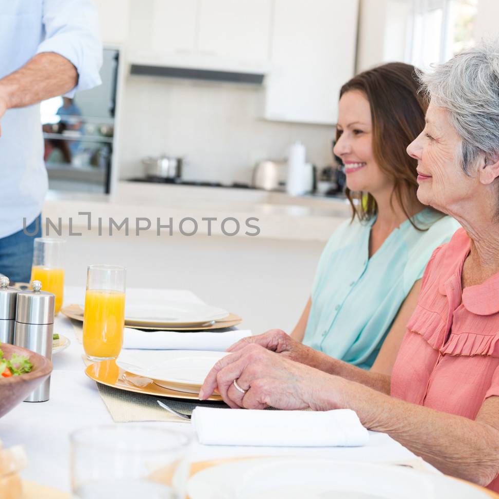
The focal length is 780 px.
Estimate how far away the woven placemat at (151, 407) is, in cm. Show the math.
Edge pixels: (97, 387), (226, 407)
Actual span ~ 17.1 cm
Span in pixels = sqrt((226 - 97)**2 + (407 - 387)**2) = 131 px
Distance from the camera = focal length * actual span / span in pixels = 780 * 17.1 / 131 = 101.8 cm
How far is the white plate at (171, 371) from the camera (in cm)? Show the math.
Edge pixels: (120, 354), (224, 356)
Actual span ~ 15.9 cm
Span in pixels = sqrt((224 - 120)**2 + (356 - 354)**2) = 104 px
Distance from the camera = focal length * actual span / span in pixels = 780 * 15.9 / 104 = 119.2 cm
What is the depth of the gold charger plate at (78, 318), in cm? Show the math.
Edge pixels: (61, 312), (241, 322)
Actual span ~ 38.3 cm
Span in pixels = sqrt((241 - 61)**2 + (322 - 312)**2) = 180 px
Distance from the camera = focal length * actual span / span in pixels = 780 * 38.3 / 180 = 166.0 cm
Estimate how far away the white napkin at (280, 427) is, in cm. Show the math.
Edge pixels: (192, 425), (366, 429)
Actual span ~ 19.5 cm
Span in pixels = sqrt((366 - 192)**2 + (429 - 425)**2) = 174 px
Distance from the camera = focal length * actual span / span in pixels = 780 * 19.5 / 174 = 87.4 cm
